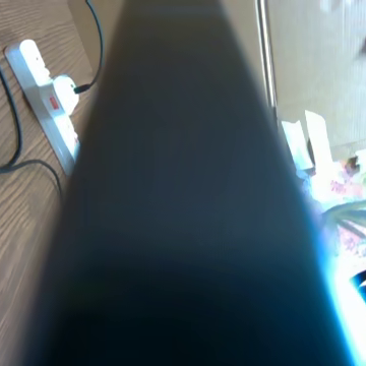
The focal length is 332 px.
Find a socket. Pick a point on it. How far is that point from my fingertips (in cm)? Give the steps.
Where the fingertips would meet: at (169, 300), depth ≈ 9.5 cm
Socket: at (45, 92), depth ≈ 45.3 cm
Forward = object depth − fingertip depth = 45.3 − 9.5 = 35.8 cm
Right of the fingertips ≈ -17.4 cm
Down from the fingertips ≈ -15.8 cm
Total distance = √(forward² + right² + down²) = √(35.8² + (-17.4)² + (-15.8)²) = 42.8 cm
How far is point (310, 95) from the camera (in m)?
0.917
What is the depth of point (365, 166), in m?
1.047
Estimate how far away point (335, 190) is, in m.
1.092
